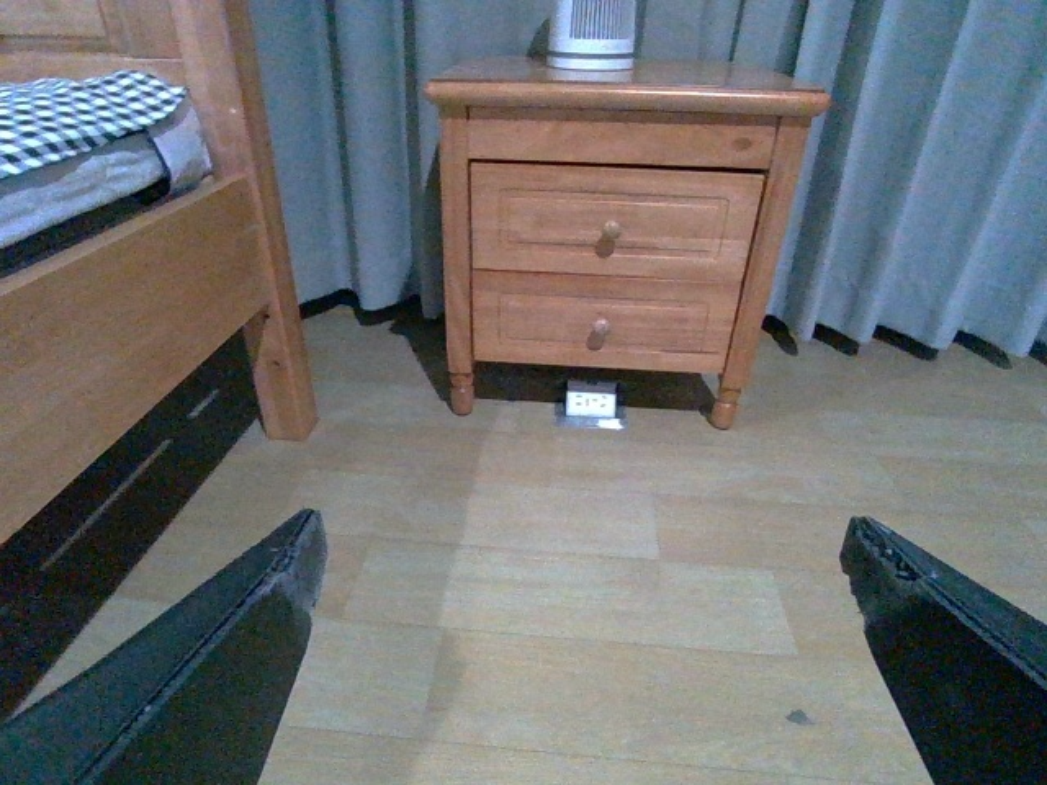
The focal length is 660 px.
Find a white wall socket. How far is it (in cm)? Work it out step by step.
Pixel: (591, 399)
Edge pixels: (567, 398), (616, 400)
Apparent span = sqrt((616 - 567)^2 + (400 - 398)^2) = 49 px
True span: about 7.7 cm
Distance = focal length * true span / apparent span = 660 * 7.7 / 49 = 103.7 cm
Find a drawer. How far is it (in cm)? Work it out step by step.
Pixel: (674, 224)
Edge pixels: (474, 214), (753, 228)
Apparent span = sqrt((753 - 474)^2 + (228 - 214)^2) = 279 px
True span: about 36.3 cm
Distance = focal length * true span / apparent span = 660 * 36.3 / 279 = 85.9 cm
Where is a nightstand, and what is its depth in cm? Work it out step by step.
Pixel: (615, 200)
Edge pixels: (444, 230), (777, 248)
Apparent span = sqrt((777 - 444)^2 + (248 - 230)^2) = 333 px
True span: about 43.5 cm
Distance = focal length * true span / apparent span = 660 * 43.5 / 333 = 86.2 cm
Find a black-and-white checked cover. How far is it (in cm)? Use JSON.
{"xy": [53, 118], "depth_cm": 56.8}
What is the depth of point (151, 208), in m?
0.658
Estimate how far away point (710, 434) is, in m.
1.020
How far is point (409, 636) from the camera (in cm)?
68.9
